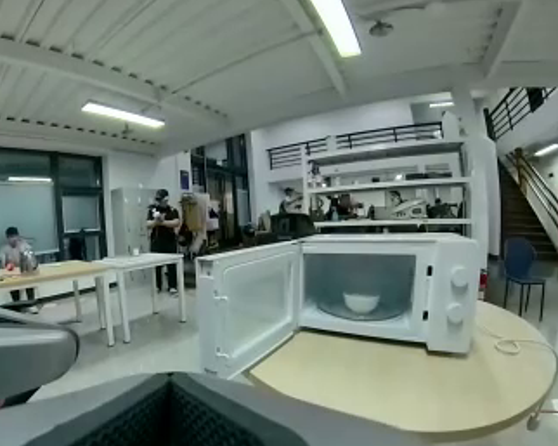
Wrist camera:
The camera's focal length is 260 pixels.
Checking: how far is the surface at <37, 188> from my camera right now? About 313.1 centimeters from the camera.
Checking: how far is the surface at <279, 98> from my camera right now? About 405.3 centimeters from the camera.
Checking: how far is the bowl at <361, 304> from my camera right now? About 75.3 centimeters from the camera.
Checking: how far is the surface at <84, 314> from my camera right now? About 257.6 centimeters from the camera.
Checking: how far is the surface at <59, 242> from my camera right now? About 343.3 centimeters from the camera.
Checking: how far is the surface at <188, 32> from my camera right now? About 216.4 centimeters from the camera.
